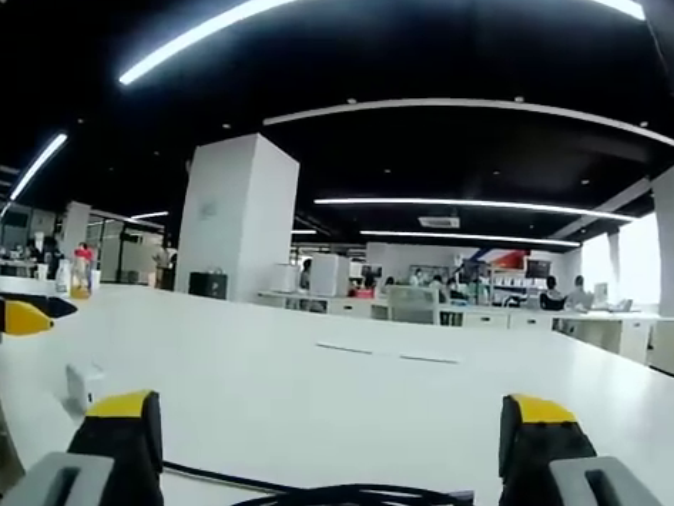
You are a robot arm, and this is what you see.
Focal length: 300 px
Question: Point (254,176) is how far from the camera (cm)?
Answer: 331.2

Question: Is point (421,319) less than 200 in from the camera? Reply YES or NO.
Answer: YES

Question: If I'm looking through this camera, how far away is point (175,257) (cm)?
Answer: 361.0

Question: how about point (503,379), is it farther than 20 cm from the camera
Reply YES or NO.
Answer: YES

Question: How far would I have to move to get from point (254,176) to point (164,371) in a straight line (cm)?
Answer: 324.5

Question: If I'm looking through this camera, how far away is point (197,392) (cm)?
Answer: 28.2

